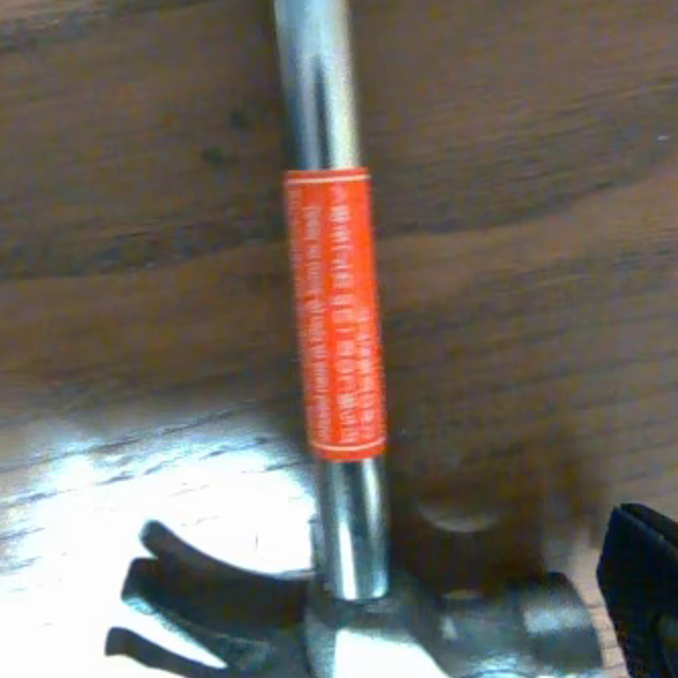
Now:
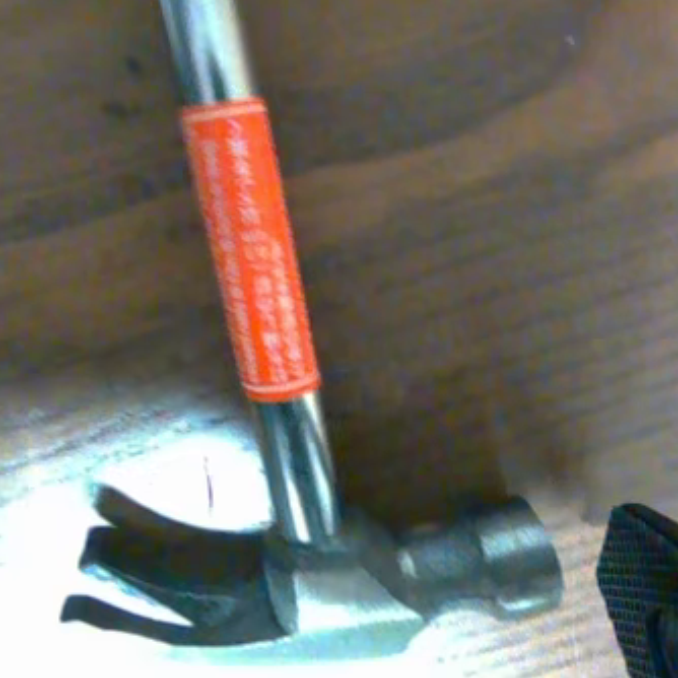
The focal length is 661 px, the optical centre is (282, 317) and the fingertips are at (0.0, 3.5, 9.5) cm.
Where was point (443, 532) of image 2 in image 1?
[485, 602]
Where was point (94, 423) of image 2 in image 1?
[152, 457]
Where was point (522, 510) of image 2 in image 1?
[565, 588]
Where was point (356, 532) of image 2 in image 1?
[402, 596]
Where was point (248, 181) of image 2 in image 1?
[344, 247]
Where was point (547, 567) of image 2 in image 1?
[588, 650]
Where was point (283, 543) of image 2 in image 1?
[329, 598]
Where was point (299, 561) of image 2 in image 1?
[345, 619]
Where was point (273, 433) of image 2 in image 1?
[334, 491]
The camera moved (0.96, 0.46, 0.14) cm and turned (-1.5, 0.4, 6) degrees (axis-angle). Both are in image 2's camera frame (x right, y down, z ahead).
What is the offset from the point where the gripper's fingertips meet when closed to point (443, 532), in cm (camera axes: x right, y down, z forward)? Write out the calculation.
Same point in image 1: (485, 602)
Lens distortion: small
Corrected for the turn = (485, 602) rotated by (1.5, -0.4, -6) degrees = (505, 559)
Shift in x = 505 - 443 = 62 px
Pixels from centre = 505 - 282 = 223 px
Depth = (focal length * move right - pixels from centre * move ahead) / shift = (661 * 0.96 - 223 * 0.14) / 62 = (634.56 - 31.22) / 62 = 603.34 / 62 = 9.7 cm
Right of the camera = (x - centre x) * depth / focal length = (443 - 282) * 9.7 / 661 = 2.4 cm
Down from the camera = (y - centre y) * depth / focal length = (532 - 317) * 9.7 / 661 = 3.2 cm
From the fingertips = (right, down, depth) - fingertips = (2.4, 3.2, 9.7) - (0.0, 3.5, 9.5) = (2.4, -0.3, 0.2) cm
Between the fingers? maybe
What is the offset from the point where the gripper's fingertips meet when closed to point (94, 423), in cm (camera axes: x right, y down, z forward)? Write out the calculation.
Same point in image 1: (152, 457)
Lens distortion: small
Corrected for the turn = (152, 457) rotated by (1.5, -0.4, -6) degrees = (162, 452)
Shift in x = 162 - 94 = 68 px
Pixels from centre = 162 - 282 = -120 px
Depth = (focal length * move right - pixels from centre * move ahead) / shift = (661 * 0.96 - (-120) * 0.14) / 68 = (634.56 - (-16.8)) / 68 = 651.36 / 68 = 9.6 cm
Right of the camera = (x - centre x) * depth / focal length = (94 - 282) * 9.6 / 661 = -2.7 cm
Down from the camera = (y - centre y) * depth / focal length = (423 - 317) * 9.6 / 661 = 1.5 cm
From the fingertips = (right, down, depth) - fingertips = (-2.7, 1.5, 9.6) - (0.0, 3.5, 9.5) = (-2.7, -2.0, 0.1) cm
Between the fingers? maybe
